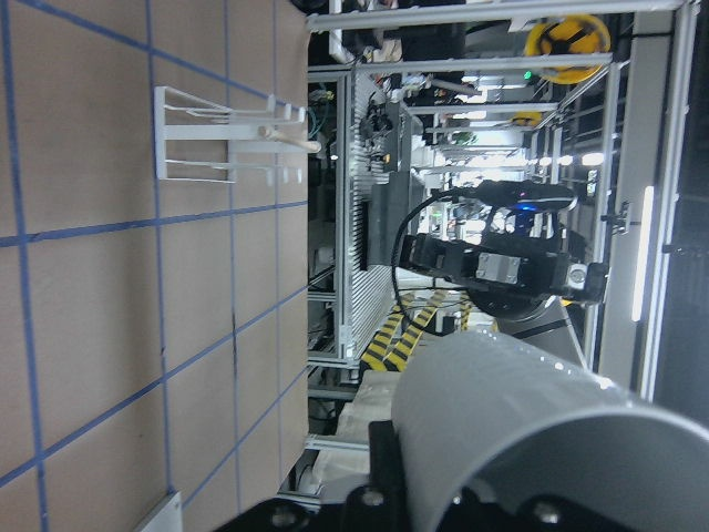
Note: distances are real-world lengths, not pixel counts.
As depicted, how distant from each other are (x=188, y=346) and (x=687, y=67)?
1.234m

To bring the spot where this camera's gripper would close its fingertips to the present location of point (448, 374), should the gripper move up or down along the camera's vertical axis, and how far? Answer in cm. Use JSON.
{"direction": "up", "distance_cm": 2.8}

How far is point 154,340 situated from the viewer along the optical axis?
0.767m

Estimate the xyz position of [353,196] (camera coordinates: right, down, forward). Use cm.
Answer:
(-1.5, -28.2, 202.9)

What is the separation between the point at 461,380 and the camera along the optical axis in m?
0.131

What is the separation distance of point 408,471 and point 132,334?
0.672m

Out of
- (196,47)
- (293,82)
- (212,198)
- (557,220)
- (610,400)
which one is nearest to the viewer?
(610,400)

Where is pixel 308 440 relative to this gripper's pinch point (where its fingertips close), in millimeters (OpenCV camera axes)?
(-162, 469, 1410)

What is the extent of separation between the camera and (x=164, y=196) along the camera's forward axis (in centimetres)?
77.6

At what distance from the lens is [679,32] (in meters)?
1.167

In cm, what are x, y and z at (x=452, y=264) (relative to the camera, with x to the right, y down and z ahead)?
(7.2, -0.3, 38.9)

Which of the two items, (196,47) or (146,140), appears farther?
(196,47)

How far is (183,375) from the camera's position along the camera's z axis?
850 mm

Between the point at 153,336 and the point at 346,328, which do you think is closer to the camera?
the point at 153,336

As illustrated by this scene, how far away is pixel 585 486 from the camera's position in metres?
0.159

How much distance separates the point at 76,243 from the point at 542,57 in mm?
1649

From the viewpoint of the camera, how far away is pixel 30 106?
1.747ft

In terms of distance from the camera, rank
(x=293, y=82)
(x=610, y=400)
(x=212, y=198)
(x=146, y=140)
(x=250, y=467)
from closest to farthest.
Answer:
1. (x=610, y=400)
2. (x=146, y=140)
3. (x=212, y=198)
4. (x=250, y=467)
5. (x=293, y=82)

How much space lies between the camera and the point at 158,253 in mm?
767

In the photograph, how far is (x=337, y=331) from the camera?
2096 millimetres

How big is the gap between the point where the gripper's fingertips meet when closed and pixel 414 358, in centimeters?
3.2

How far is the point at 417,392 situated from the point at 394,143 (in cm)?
225.8

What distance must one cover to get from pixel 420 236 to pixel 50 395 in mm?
467

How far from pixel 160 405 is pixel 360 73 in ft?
4.926

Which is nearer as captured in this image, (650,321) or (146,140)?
(146,140)

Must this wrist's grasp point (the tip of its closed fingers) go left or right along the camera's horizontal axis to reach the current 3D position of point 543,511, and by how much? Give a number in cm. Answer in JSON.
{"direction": "right", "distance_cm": 2.5}

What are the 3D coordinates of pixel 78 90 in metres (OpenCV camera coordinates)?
(-0.324, -0.206, 0.594)
